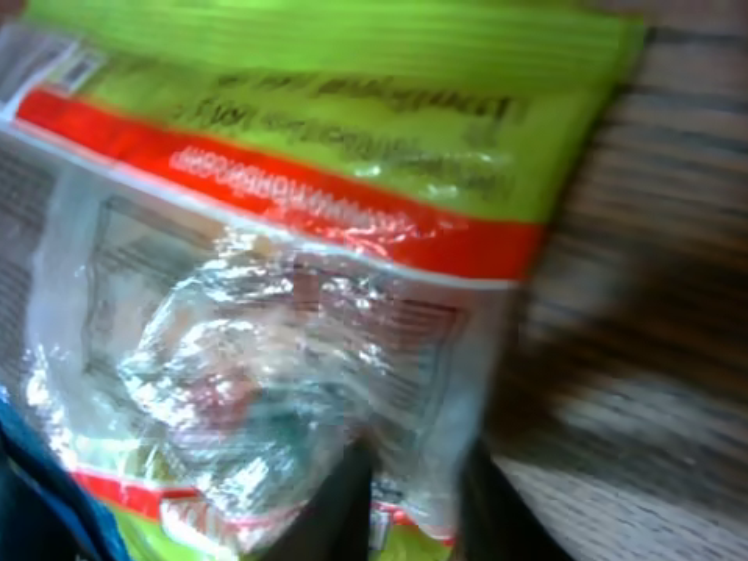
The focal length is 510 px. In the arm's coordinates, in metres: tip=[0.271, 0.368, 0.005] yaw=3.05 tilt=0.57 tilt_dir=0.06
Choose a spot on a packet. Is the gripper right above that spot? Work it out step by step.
Packet: pixel (260, 178)
Going straight down, the gripper lands at: (412, 464)
Error right in the image ≈ -0.016 m
Error up in the image ≈ 0.056 m
Image right, in the arm's axes = (cos(yaw), sin(yaw)) = (cos(3.05), sin(3.05)) = (-0.996, 0.091)
Image up, in the arm's axes = (-sin(yaw), cos(yaw)) = (-0.091, -0.996)
Move = error right · image right + error up · image up = -0.016 · (-0.996, 0.091) + 0.056 · (-0.091, -0.996) = (0.011, -0.057) m
New position = tip + move = (0.271, 0.368) + (0.011, -0.057) = (0.282, 0.311) m
Distance to move = √(0.011² + (-0.057)²) = 0.058 m
Lined up (within 0.02 m)? 0.058 ≥ 0.02, so no
